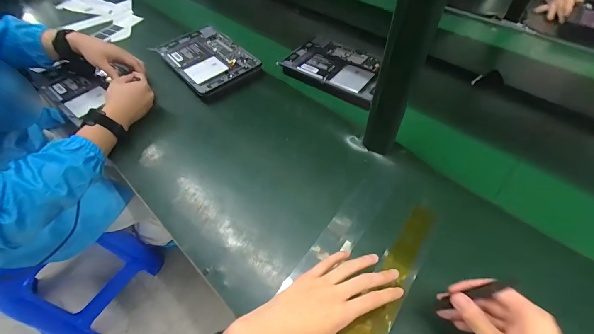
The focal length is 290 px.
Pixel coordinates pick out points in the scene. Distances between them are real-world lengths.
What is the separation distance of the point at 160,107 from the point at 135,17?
0.50 m

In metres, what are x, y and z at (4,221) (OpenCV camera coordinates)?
(-0.438, 0.082, 0.427)

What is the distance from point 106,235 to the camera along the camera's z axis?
961 millimetres

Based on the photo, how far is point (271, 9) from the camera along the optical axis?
1.14 metres

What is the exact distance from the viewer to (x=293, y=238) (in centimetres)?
44.2

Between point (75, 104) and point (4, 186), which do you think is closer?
point (4, 186)

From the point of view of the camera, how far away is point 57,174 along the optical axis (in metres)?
0.47

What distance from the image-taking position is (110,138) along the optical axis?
21.52 inches

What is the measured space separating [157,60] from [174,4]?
1.225ft

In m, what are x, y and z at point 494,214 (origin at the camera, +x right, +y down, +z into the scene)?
(0.303, 0.073, 0.437)

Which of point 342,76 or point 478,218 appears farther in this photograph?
point 342,76

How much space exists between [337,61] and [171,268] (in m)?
0.98

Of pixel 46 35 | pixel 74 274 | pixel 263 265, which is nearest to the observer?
pixel 263 265

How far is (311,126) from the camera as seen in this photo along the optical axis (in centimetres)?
57.3

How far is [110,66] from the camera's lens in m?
0.65

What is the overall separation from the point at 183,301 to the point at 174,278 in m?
0.10

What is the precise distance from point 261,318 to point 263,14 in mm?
1114

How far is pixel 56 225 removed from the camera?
552mm

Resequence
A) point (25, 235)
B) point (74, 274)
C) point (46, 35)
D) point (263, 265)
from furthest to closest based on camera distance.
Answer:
point (74, 274) > point (46, 35) > point (25, 235) > point (263, 265)

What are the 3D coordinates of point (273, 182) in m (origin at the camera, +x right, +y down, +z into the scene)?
(-0.041, 0.028, 0.508)

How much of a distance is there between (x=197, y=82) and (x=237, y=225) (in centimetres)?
37.0

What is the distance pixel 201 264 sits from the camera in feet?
1.36

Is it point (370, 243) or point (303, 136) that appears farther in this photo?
point (303, 136)
